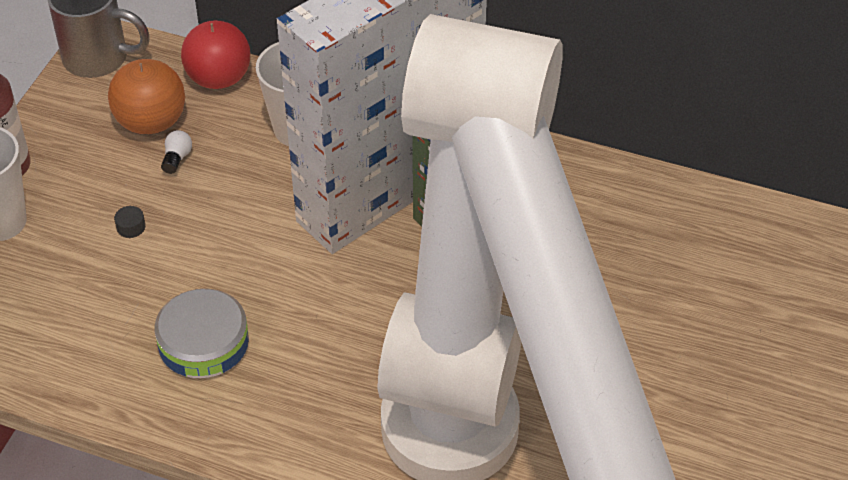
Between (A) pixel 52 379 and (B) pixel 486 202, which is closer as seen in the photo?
(B) pixel 486 202

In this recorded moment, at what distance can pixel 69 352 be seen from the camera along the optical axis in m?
1.510

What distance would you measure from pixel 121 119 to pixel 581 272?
2.190 ft

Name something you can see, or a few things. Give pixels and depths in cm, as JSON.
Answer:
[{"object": "can", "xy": [202, 333], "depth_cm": 148.0}, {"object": "bulb", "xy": [175, 150], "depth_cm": 164.7}]

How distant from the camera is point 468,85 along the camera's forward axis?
118.4cm

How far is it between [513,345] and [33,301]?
19.48 inches

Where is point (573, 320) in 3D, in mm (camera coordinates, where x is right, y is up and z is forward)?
(107, -58, 1151)

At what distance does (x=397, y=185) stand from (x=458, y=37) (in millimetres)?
408

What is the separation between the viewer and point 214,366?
1475 mm

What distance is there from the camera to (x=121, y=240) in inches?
62.93

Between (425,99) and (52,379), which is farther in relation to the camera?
(52,379)

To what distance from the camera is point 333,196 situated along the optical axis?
1.526 metres

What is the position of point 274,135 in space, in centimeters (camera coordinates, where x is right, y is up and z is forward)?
(-15.7, 11.0, 169.2)

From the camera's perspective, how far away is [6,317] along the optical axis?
1537 millimetres

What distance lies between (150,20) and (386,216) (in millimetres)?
1519

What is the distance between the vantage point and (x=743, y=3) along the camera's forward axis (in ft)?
5.929

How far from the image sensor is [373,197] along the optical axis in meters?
1.575
